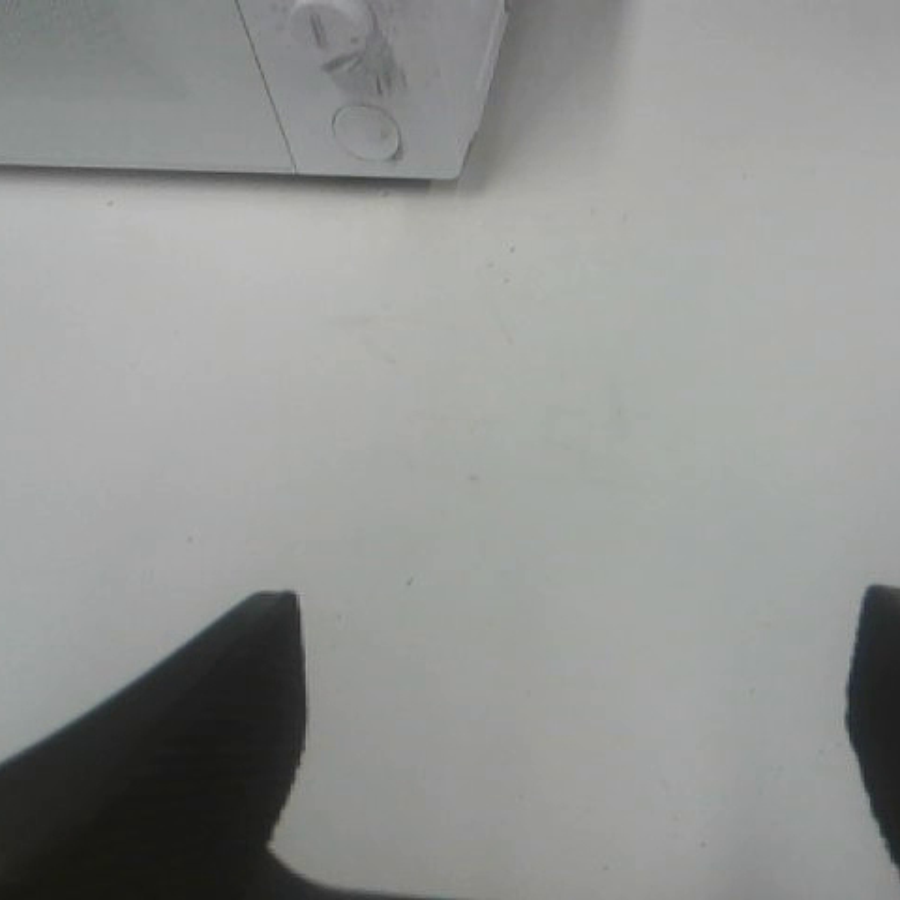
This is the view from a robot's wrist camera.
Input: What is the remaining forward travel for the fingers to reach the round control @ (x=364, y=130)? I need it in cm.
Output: Around 40.9 cm
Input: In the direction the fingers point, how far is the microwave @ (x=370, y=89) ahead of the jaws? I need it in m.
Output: Around 0.394 m
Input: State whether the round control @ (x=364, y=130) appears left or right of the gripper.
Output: Left
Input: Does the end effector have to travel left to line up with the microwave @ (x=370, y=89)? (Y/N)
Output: Y
